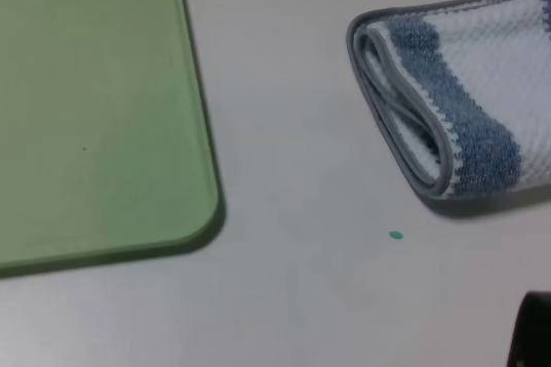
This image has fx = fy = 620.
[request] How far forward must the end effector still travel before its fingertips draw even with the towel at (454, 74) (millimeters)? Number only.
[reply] 335
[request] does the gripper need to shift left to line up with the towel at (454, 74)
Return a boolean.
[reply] false
